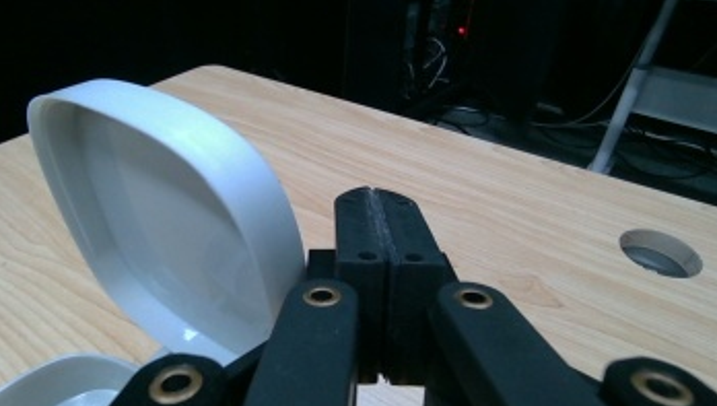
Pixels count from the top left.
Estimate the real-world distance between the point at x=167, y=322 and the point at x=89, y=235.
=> 4.3 centimetres.
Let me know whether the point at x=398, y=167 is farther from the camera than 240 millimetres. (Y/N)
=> Y.
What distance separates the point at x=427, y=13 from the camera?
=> 164.7 centimetres.
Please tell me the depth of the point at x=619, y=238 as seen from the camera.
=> 33.4 centimetres.
